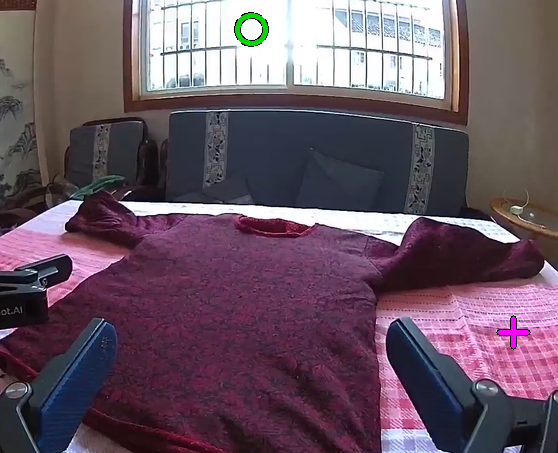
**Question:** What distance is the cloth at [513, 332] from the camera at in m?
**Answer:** 0.35

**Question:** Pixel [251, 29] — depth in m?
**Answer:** 1.69

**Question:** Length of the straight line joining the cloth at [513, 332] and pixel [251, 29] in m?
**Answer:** 1.97

